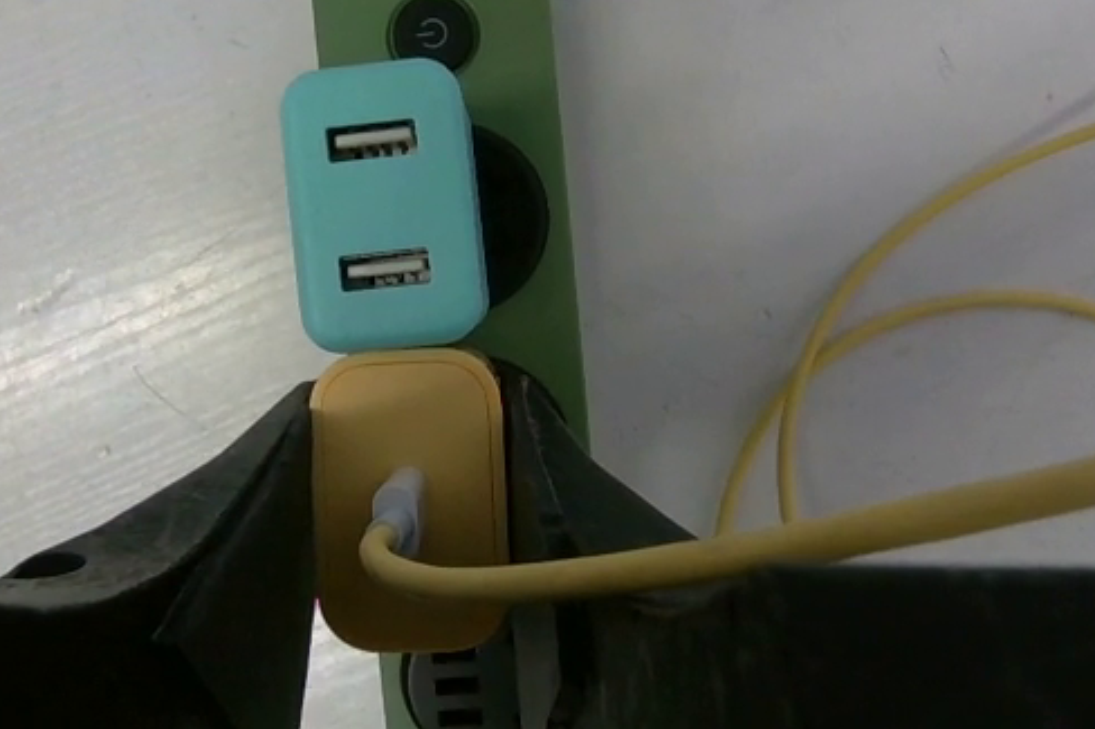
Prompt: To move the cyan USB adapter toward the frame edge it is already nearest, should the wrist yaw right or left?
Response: right

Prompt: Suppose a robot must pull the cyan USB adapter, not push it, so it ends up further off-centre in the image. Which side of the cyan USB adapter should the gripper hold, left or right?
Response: left

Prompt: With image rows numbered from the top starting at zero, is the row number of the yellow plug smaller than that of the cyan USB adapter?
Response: no

